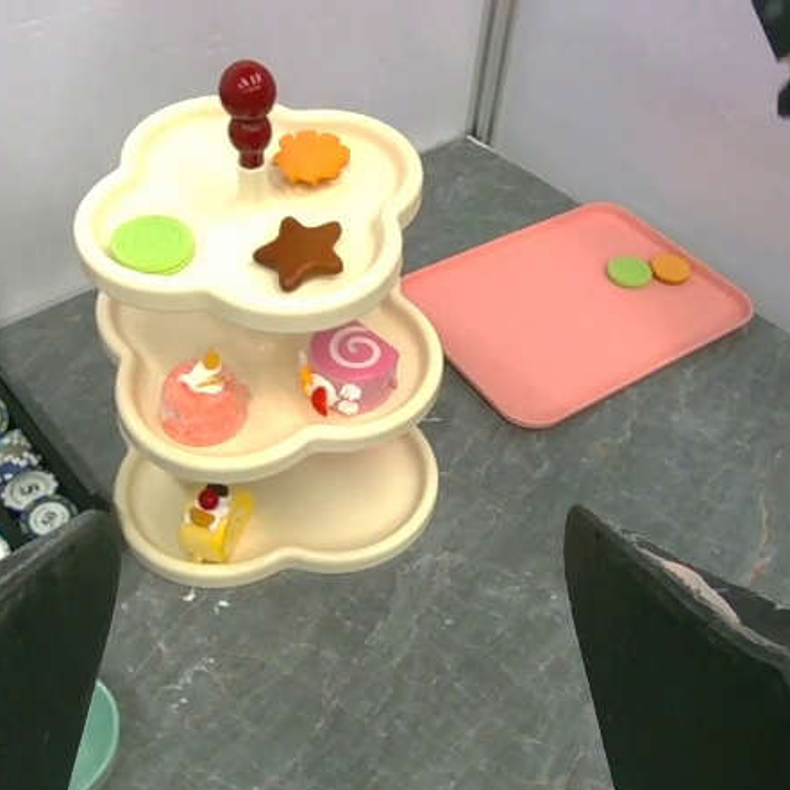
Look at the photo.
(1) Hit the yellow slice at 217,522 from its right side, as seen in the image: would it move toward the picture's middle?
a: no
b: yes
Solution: a
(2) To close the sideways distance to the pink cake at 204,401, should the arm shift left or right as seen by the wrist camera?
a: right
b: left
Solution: b
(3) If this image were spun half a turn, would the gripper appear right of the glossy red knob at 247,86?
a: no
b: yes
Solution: a
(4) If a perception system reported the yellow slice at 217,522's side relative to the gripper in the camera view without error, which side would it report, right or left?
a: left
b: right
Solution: a
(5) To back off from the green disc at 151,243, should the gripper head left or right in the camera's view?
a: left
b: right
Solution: b
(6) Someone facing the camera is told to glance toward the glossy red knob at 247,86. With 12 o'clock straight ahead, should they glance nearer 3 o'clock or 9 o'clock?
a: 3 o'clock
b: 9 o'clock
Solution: a
